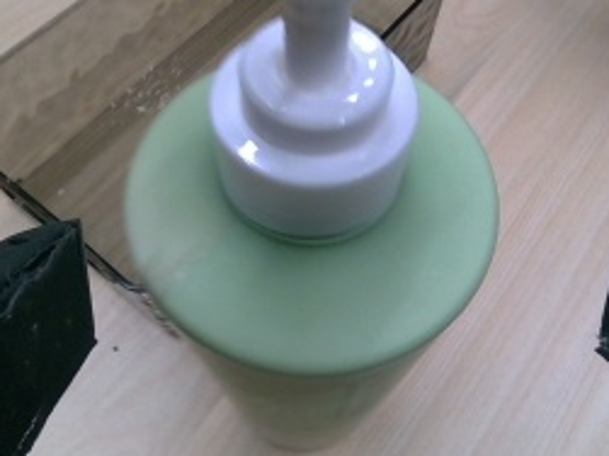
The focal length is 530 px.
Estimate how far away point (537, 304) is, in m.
0.285
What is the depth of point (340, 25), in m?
0.067
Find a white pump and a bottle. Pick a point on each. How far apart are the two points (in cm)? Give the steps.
White pump: pixel (314, 107), depth ≈ 7.6 cm
Bottle: pixel (311, 202), depth ≈ 8.5 cm
Difference across the image ≈ 1.4 cm
Depth difference = 8.5 - 7.6 = 0.9 cm
Distance = sqrt(difference across the image^2 + depth difference^2) = sqrt(1.4^2 + 0.9^2) = 1.7 cm
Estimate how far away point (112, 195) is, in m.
0.321
